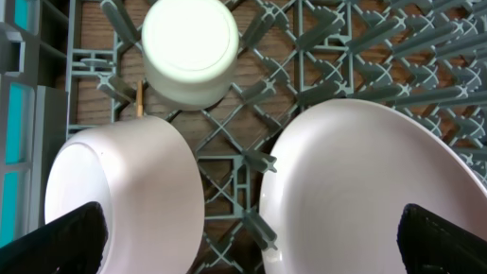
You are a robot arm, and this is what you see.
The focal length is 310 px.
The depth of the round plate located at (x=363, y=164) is 0.190 m.
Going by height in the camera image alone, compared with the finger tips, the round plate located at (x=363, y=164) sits higher.
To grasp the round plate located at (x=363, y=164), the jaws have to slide right.
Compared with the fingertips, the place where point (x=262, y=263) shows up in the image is lower.
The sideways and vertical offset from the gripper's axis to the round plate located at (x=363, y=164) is 0.069 m to the right and 0.040 m down.
